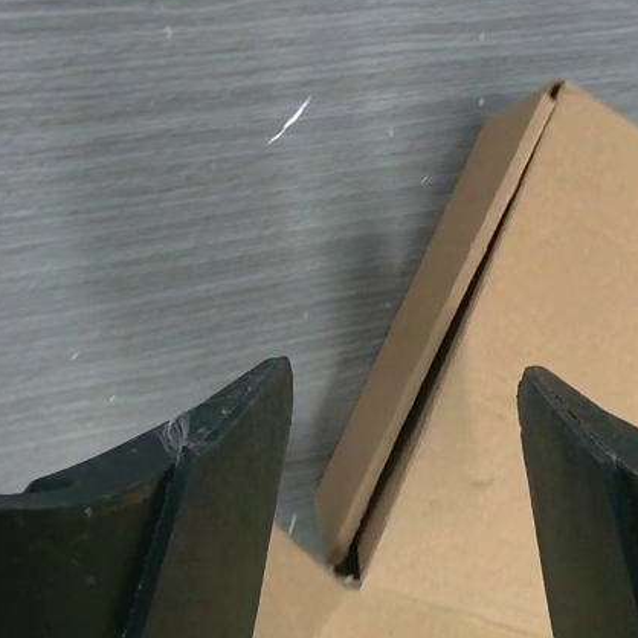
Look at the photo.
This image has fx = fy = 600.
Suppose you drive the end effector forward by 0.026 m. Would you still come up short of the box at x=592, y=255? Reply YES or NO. YES
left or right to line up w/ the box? right
